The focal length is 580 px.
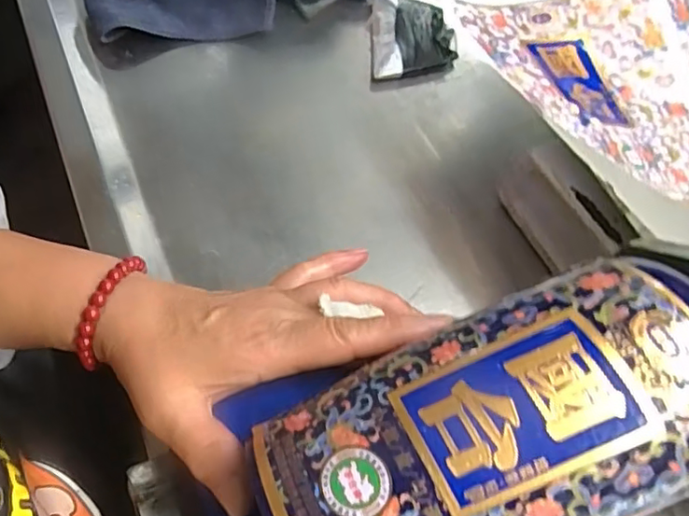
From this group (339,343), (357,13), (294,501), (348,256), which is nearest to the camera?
(294,501)

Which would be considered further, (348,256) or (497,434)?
(348,256)

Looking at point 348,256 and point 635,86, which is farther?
point 635,86

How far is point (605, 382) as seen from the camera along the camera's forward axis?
199 millimetres

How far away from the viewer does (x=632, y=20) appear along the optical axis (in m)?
0.397

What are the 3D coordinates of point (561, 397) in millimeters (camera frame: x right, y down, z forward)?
(64, 44, 198)

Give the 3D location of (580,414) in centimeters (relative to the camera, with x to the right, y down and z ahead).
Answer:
(6.9, 4.9, 19.6)

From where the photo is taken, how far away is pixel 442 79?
0.454 meters

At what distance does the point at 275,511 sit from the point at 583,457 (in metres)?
0.097

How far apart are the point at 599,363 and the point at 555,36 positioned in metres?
0.250

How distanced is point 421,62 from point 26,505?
1.274 feet

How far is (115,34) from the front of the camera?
0.427 meters

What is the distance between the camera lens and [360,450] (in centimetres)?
19.8

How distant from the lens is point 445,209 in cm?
41.0

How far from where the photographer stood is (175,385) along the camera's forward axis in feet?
0.788

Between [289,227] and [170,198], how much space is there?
0.269 ft

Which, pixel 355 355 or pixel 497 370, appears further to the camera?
pixel 355 355

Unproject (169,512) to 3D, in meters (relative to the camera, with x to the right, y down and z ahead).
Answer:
(-0.086, 0.125, 0.268)

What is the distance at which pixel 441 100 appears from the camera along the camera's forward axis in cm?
44.6

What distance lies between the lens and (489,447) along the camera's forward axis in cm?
19.4

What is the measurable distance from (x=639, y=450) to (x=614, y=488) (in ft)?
0.047

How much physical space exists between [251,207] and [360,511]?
9.34 inches

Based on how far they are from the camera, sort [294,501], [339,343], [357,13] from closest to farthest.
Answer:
[294,501], [339,343], [357,13]
